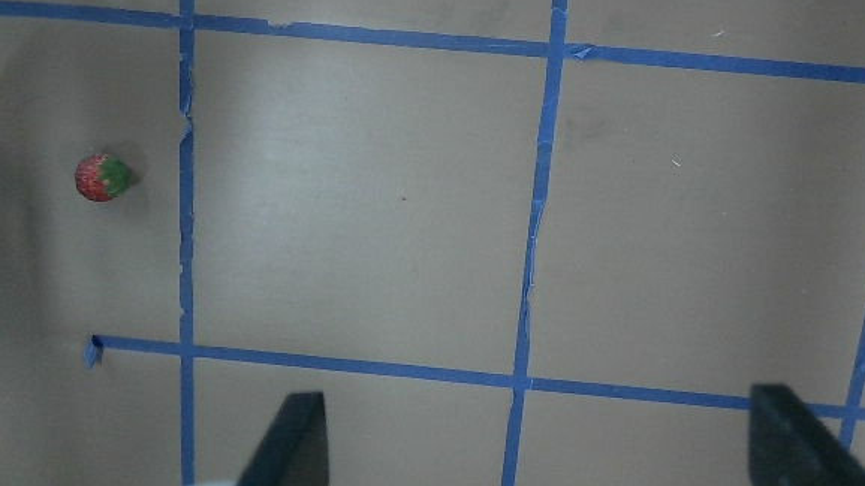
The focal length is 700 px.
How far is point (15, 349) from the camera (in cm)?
51.6
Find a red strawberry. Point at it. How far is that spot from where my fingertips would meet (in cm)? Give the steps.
Where the fingertips would meet: at (533, 404), depth ≈ 16.0 cm
Red strawberry: at (101, 175), depth ≈ 45.4 cm
Forward = object depth − fingertip depth = 45.4 − 16.0 = 29.4 cm
Right of the fingertips ≈ -26.1 cm
Down from the fingertips ≈ -4.4 cm
Straight-line distance = √(forward² + right² + down²) = √(29.4² + (-26.1)² + (-4.4)²) = 39.6 cm
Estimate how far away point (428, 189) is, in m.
0.477
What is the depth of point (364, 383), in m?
0.509
